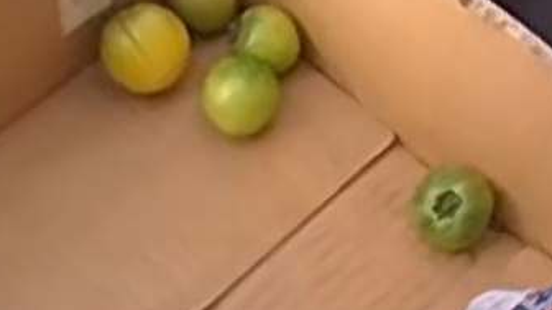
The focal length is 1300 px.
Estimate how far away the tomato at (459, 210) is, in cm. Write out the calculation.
Opposite edges: (453, 165), (453, 254)
True size ≈ 3.9 cm
Size in pixels = 254 − 165 = 89 px
Depth = focal length × true size ÷ size in pixels = 1300 × 3.9 ÷ 89 = 57.0 cm
